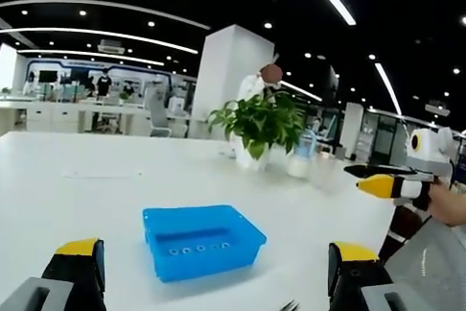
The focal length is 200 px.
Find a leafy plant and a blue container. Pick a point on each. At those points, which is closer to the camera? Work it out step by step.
Leafy plant: pixel (266, 121), depth ~ 71.5 cm
Blue container: pixel (193, 241), depth ~ 32.2 cm
Compare the depths: 32.2 < 71.5
Closer to the camera: blue container
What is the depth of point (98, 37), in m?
3.919
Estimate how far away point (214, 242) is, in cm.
33.0
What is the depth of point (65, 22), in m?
2.836
